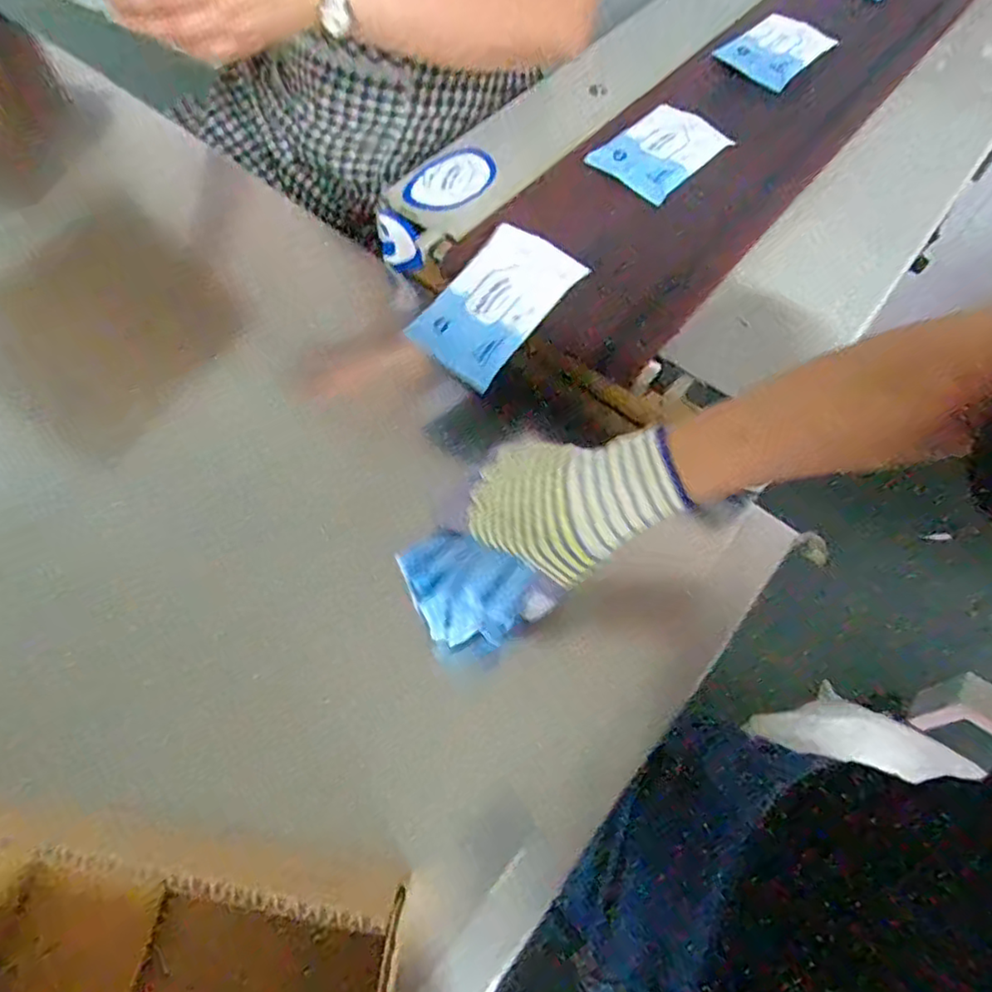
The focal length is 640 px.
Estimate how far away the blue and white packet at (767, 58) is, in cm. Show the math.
Endpoints: (712, 56), (838, 43)
True size ≈ 15.0 cm
Apparent size = √((838 - 712)² + (56 - 43)²) = 127 px
Depth = focal length × true size / apparent size = 640 × 15.0 / 127 = 75.6 cm
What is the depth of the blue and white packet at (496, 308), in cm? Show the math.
Endpoints: (549, 242), (440, 365)
True size ≈ 13.2 cm
Apparent size = √((549 - 440)² + (365 - 242)²) = 164 px
Depth = focal length × true size / apparent size = 640 × 13.2 / 164 = 51.5 cm
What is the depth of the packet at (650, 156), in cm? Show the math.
Endpoints: (583, 161), (733, 141)
True size ≈ 15.0 cm
Apparent size = √((733 - 583)² + (161 - 141)²) = 151 px
Depth = focal length × true size / apparent size = 640 × 15.0 / 151 = 63.6 cm
